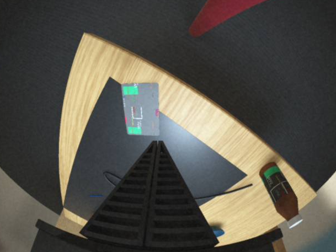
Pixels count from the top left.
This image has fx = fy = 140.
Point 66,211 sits 47.2 cm from the camera.
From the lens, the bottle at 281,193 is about 19.0 cm away.
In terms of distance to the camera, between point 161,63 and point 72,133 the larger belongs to point 161,63.
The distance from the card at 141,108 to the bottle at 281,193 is 30.1 cm.
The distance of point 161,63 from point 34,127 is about 174.5 cm.
